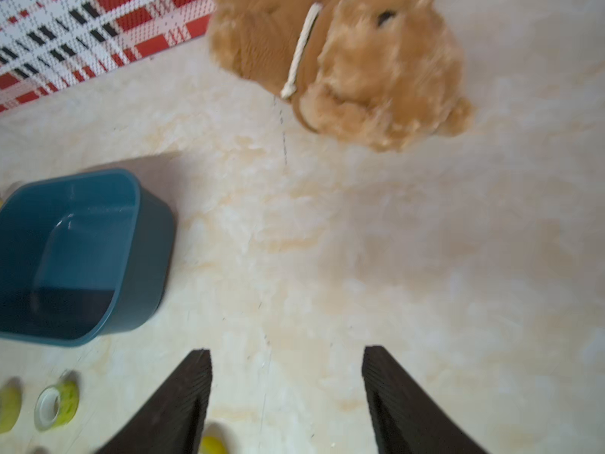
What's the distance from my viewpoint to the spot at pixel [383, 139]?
7.3 inches
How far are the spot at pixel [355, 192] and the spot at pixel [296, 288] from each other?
4.2 inches
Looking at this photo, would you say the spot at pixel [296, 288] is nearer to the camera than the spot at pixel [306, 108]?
no
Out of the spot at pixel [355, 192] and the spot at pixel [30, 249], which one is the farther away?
the spot at pixel [30, 249]
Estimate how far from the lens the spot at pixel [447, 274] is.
8.7 inches
